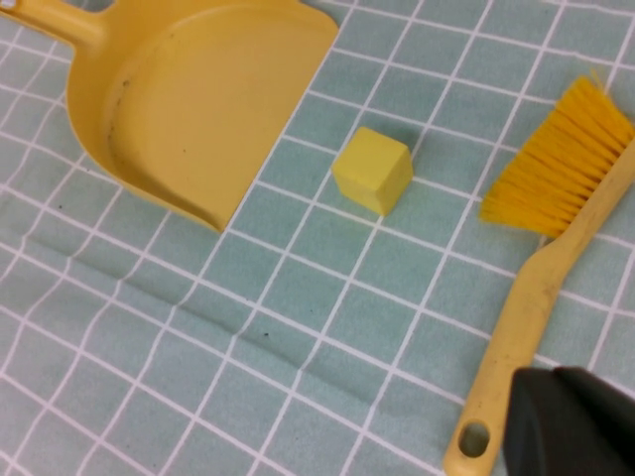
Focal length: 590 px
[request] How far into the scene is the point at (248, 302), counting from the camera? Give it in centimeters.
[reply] About 37.6 centimeters.
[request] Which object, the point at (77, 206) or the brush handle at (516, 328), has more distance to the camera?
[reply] The farther one is the point at (77, 206).
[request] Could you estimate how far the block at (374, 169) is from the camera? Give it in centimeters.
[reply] Estimated at 35.2 centimeters.
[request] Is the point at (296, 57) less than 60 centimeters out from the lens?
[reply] yes
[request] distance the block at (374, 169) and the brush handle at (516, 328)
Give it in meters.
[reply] That's roughly 0.119 meters.
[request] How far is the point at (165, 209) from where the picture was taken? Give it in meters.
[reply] Roughly 0.418 meters from the viewpoint.
